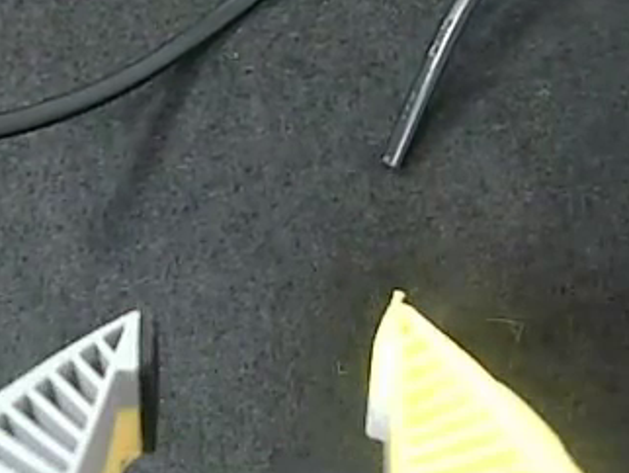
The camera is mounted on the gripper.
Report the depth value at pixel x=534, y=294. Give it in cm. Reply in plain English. Pixel x=534, y=294 lies at roughly 17.4 centimetres from the camera.
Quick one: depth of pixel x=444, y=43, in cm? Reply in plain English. The range from the camera to pixel x=444, y=43 is 19.1 centimetres.
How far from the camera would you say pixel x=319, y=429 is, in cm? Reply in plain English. The range from the camera to pixel x=319, y=429 is 16.9 centimetres.
